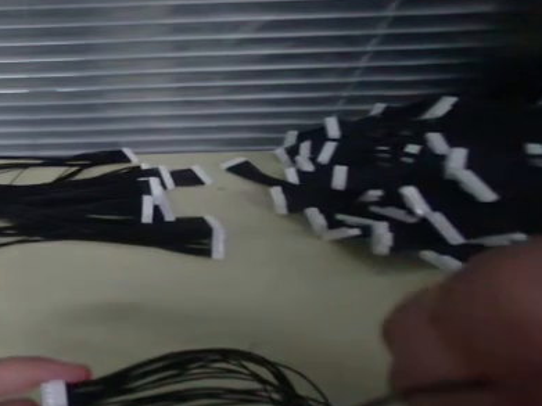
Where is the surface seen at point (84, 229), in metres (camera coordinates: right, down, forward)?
(-0.135, 0.033, 0.350)

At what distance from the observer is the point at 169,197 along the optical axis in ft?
1.426

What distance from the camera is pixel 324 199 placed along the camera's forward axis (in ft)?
1.508

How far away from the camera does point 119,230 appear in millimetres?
362

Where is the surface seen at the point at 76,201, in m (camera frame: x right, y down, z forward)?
(-0.150, 0.002, 0.367)

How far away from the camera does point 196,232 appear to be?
389mm

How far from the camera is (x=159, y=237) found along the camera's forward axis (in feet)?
1.219

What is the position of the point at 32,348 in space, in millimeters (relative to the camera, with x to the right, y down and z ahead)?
(-129, 122, 250)

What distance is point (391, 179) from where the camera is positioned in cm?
47.5

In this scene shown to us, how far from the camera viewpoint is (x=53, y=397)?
0.481ft

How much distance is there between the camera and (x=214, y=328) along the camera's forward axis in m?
0.313

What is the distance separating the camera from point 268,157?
548mm
